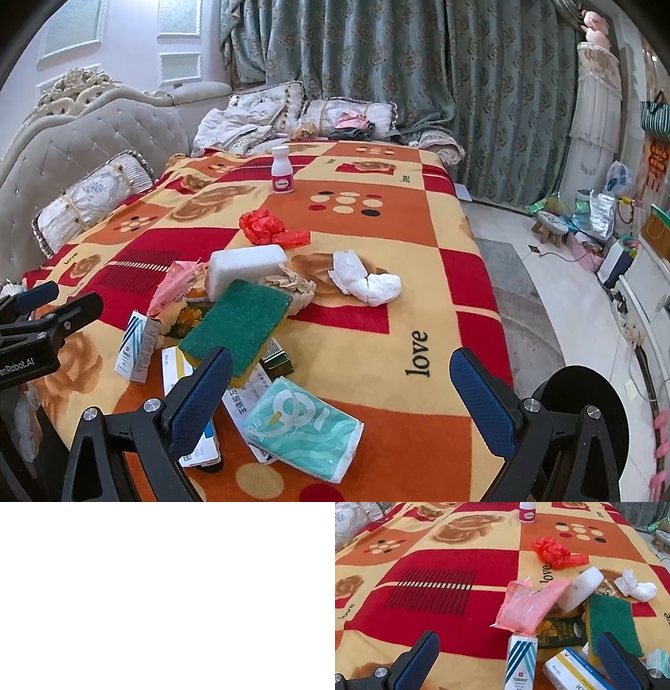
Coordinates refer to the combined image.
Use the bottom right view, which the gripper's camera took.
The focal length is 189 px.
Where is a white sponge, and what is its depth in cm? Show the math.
Position in the image: (580, 589)
Edge pixels: (572, 581), (587, 598)
Apparent size = √((587 - 572)² + (598 - 581)²) = 23 px
Physical size ≈ 2.9 cm
Distance from the camera = focal length × physical size / apparent size = 189 × 2.9 / 23 = 23.8 cm
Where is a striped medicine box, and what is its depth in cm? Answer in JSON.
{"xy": [520, 670], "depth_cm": 17.5}
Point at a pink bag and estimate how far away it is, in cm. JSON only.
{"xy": [532, 606], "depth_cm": 22.2}
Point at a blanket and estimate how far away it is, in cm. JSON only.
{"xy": [423, 554], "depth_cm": 39.9}
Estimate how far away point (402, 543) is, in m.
0.549
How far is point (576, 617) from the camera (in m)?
0.270
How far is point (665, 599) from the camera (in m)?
0.312
